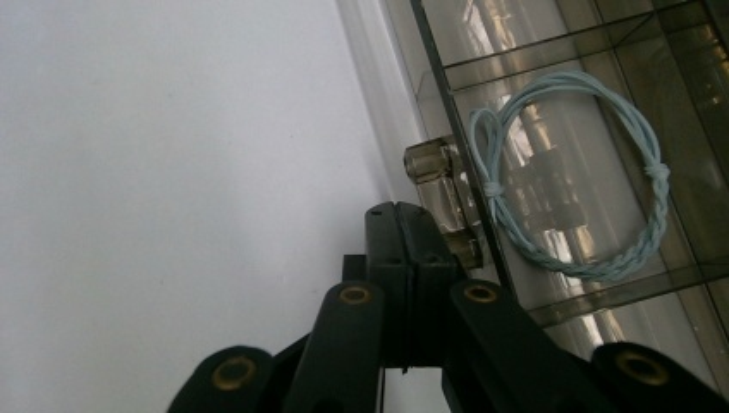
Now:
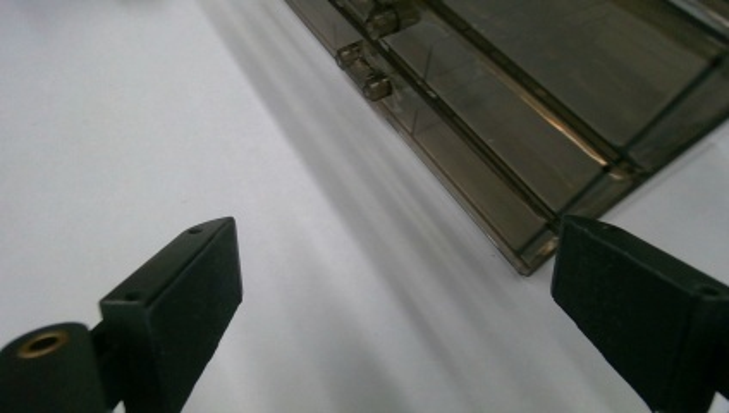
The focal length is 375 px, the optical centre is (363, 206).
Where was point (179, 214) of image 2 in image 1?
[305, 305]
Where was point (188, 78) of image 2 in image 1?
[333, 41]
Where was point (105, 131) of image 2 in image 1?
[200, 121]
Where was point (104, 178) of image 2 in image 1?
[197, 211]
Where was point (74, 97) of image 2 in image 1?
[153, 39]
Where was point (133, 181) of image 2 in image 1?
[240, 229]
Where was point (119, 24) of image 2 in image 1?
out of view
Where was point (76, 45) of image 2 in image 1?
out of view
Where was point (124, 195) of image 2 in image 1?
[226, 251]
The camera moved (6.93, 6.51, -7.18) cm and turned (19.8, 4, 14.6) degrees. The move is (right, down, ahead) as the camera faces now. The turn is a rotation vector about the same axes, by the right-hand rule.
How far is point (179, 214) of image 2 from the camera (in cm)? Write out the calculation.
Same point in image 1: (305, 305)
Lens distortion: small
Without the rotation = (305, 305) rotated by (-19.8, -4, -14.6) degrees = (316, 484)
Shift in y = 484 - 214 = 270 px
Pixels from centre = 484 - 206 = 278 px
Depth = (focal length * move down - pixels from centre * move ahead) / shift = (375 * 6.51 - 278 * (-7.18)) / 270 = (2441.25 - (-1996.04)) / 270 = 4437.29 / 270 = 16.4 cm
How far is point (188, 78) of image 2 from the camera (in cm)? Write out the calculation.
Same point in image 1: (333, 41)
Lens distortion: small
Without the rotation = (333, 41) rotated by (-19.8, -4, -14.6) degrees = (288, 193)
Shift in y = 193 - 78 = 115 px
Pixels from centre = 193 - 206 = -13 px
Depth = (focal length * move down - pixels from centre * move ahead) / shift = (375 * 6.51 - (-13) * (-7.18)) / 115 = (2441.25 - 93.34) / 115 = 2347.91 / 115 = 20.4 cm
